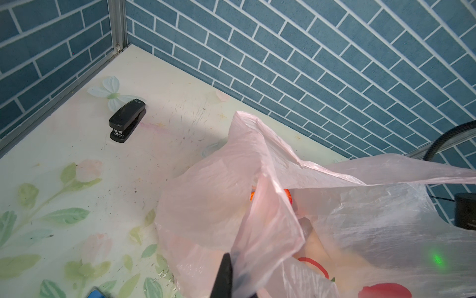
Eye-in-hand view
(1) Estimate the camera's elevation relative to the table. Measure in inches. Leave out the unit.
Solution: 14.0
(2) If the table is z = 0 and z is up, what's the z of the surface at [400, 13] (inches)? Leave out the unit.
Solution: 15.2
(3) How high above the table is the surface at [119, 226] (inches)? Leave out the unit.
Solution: 0.0
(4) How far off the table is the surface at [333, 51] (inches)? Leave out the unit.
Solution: 10.3
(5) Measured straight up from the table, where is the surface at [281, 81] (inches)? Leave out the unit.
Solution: 4.7
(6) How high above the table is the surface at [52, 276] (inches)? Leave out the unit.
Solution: 0.0
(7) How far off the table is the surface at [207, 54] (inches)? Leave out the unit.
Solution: 2.7
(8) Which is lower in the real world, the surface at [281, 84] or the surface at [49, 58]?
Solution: surface at [49, 58]
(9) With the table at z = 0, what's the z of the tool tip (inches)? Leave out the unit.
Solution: 10.1
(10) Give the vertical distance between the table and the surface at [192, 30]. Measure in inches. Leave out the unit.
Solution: 4.3
